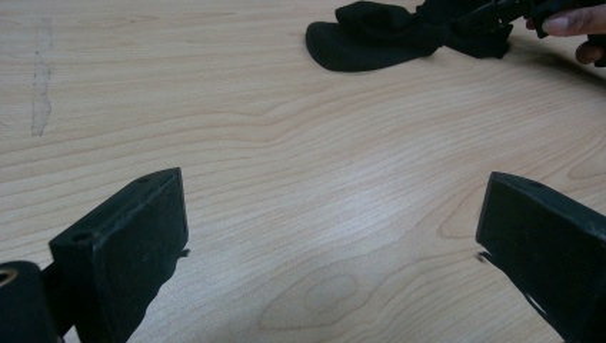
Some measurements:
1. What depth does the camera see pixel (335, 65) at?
approximately 25.3 centimetres
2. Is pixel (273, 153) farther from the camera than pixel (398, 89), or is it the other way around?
pixel (398, 89)
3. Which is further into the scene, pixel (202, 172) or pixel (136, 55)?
pixel (136, 55)
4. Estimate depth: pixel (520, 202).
approximately 7.6 centimetres
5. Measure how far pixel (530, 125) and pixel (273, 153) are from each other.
approximately 20.3 centimetres
